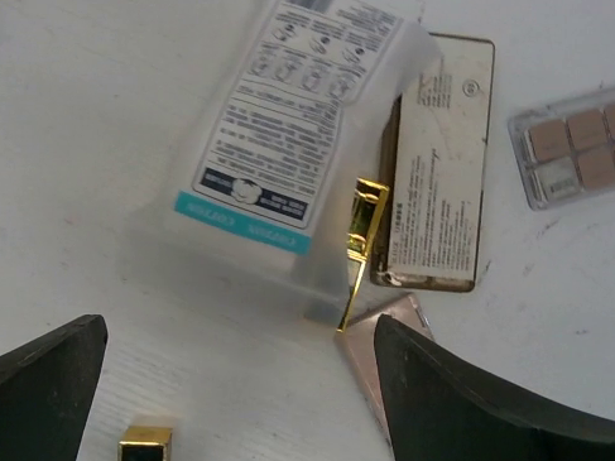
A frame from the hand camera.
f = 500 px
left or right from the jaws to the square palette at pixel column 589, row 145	right
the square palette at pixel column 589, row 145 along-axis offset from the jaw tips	13.2cm
